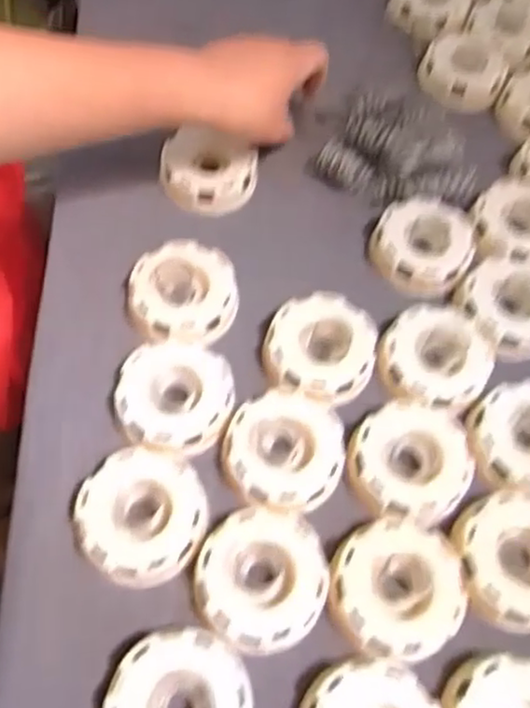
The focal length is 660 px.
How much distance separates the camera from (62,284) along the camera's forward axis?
426 mm

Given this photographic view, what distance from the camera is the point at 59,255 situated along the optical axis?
438mm

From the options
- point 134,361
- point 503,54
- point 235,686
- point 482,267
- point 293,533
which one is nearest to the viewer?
point 235,686

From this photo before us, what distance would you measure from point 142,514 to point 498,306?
0.836ft

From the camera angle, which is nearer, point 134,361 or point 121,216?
point 134,361

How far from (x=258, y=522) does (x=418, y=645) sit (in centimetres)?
9.5

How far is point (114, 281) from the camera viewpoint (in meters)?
0.428

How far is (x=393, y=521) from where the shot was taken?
354 millimetres

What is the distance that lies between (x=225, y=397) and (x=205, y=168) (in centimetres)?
17.6

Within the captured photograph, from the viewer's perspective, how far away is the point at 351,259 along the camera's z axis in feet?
1.567

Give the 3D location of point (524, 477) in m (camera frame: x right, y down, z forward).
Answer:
(0.144, 0.068, 0.372)

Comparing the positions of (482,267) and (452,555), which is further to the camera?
(482,267)

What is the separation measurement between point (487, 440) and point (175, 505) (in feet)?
0.584

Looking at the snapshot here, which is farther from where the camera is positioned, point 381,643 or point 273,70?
point 273,70

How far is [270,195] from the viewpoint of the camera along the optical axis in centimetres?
48.8

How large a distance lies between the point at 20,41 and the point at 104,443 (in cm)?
21.6

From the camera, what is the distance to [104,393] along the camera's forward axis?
39.0 centimetres

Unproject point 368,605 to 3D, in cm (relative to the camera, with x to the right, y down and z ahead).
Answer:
(5.0, 12.3, 33.1)

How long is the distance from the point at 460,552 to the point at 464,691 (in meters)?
0.064

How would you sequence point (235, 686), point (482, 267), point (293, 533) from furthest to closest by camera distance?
point (482, 267), point (293, 533), point (235, 686)

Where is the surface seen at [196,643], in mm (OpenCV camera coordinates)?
(-32, 134, 314)

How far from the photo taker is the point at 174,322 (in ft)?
1.303

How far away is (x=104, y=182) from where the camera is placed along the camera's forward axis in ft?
1.515
